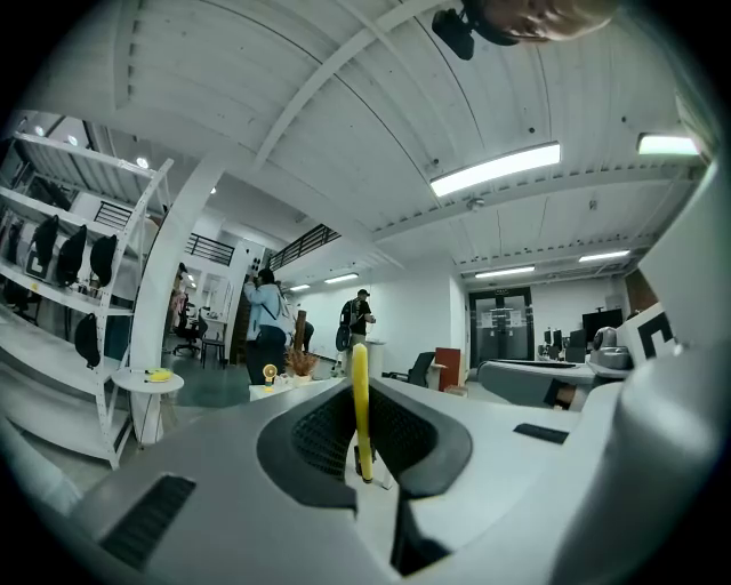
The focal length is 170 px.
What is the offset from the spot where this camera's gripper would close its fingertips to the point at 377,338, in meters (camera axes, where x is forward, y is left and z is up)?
(3.573, -0.337, -0.960)

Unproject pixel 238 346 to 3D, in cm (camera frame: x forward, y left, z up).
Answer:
(281.5, 235.3, -104.0)

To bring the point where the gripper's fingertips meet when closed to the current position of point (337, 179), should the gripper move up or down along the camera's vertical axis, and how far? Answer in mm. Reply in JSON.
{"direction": "up", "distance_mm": 1388}

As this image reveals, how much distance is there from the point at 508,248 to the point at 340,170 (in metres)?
3.276

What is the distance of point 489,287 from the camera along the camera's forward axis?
458.3cm

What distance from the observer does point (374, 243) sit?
9.330ft

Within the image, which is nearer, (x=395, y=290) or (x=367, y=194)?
(x=367, y=194)

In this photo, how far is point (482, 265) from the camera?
3301mm

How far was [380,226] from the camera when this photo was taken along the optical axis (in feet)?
8.818

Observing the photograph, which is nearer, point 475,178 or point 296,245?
point 475,178

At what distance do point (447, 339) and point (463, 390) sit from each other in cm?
88.7

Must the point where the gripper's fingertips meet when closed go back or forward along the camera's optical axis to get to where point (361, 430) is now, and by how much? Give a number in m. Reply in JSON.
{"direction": "back", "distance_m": 0.028}

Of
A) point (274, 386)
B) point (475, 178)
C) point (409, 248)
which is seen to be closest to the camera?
point (274, 386)

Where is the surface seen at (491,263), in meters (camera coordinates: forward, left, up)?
(3.163, -2.776, 0.621)

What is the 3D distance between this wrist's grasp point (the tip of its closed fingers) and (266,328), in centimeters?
134.6

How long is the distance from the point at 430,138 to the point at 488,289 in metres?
4.950

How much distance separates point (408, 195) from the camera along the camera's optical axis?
1.980 m

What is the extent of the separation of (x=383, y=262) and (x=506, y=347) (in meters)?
4.333

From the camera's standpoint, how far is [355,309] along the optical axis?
2.991m

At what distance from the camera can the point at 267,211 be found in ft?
18.829

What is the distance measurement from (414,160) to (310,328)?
4.014 metres

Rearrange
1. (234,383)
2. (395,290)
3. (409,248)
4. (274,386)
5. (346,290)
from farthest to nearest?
(346,290) > (395,290) > (409,248) > (234,383) > (274,386)

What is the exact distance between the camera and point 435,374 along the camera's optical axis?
256.1 cm

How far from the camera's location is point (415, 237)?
9.413 ft

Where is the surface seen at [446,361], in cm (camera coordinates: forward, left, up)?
(263.7, -142.3, -117.1)

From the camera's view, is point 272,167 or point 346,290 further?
point 346,290

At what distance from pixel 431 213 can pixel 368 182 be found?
955 mm
